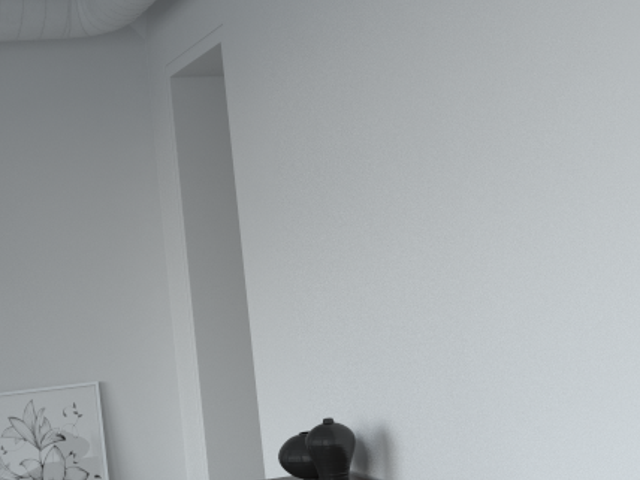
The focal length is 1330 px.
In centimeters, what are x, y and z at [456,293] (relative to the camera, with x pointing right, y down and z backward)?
(41, 16, -409)

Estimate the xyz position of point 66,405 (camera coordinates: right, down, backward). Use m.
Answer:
(-1.34, 0.88, -7.00)

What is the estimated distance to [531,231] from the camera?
3.64 meters

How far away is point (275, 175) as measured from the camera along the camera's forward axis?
18.0 ft

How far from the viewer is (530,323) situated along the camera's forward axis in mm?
3705

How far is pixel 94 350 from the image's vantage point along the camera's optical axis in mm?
7103

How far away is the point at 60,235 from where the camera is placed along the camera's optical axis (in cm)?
707

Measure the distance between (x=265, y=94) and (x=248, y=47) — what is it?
275 millimetres

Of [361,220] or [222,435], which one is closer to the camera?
[361,220]

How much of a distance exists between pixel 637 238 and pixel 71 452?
175 inches

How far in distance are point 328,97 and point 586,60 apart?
5.55ft

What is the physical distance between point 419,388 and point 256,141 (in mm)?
1674

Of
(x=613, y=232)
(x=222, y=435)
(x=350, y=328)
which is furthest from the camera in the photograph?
(x=222, y=435)

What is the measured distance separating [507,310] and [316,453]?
1059 millimetres

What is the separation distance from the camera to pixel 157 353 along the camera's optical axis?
7.23m

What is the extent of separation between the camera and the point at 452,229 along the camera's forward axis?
4075 mm

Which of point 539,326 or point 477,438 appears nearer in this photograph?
point 539,326

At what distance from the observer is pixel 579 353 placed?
3.49 m

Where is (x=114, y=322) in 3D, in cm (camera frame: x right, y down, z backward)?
(-111, 45, -715)

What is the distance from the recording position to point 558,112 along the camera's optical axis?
346 cm

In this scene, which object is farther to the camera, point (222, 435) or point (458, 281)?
point (222, 435)

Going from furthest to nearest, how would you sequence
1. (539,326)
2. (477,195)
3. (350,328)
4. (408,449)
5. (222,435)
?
1. (222,435)
2. (350,328)
3. (408,449)
4. (477,195)
5. (539,326)

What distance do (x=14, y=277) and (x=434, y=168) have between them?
137 inches
